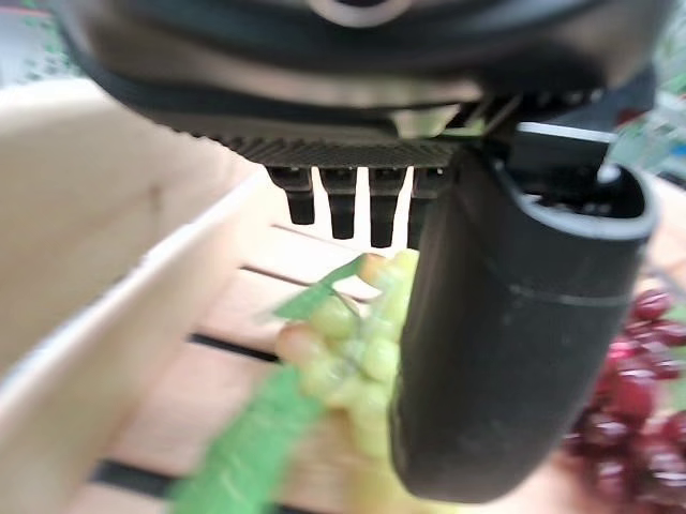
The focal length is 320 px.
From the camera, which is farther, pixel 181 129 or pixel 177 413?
pixel 177 413

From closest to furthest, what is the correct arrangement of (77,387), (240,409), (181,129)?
(181,129)
(77,387)
(240,409)

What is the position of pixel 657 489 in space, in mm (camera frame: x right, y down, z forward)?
(112, 86, 123)

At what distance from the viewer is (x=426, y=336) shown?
6.3cm

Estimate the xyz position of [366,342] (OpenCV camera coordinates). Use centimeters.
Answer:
(0.2, 3.1, 13.4)

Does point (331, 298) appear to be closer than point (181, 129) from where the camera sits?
No

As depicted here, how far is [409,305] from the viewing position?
0.074 metres

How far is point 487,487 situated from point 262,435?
0.082 metres

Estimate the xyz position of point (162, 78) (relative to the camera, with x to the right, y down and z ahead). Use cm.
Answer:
(-3.0, -2.8, 4.9)

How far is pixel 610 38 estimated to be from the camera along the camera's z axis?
0.131ft

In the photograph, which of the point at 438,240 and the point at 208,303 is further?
the point at 208,303

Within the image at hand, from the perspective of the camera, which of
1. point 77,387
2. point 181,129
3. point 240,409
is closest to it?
point 181,129

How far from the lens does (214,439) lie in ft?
0.392

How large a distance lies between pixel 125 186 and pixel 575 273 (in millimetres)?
154

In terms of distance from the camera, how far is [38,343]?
0.388 feet

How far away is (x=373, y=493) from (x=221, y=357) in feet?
0.275

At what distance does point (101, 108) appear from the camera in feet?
0.359

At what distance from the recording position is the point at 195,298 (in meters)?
0.147

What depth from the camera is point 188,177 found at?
0.165 metres

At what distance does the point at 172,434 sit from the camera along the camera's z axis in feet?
0.395

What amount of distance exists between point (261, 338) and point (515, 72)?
0.148 meters

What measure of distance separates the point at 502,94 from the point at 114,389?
0.452 ft

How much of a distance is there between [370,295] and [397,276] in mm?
26
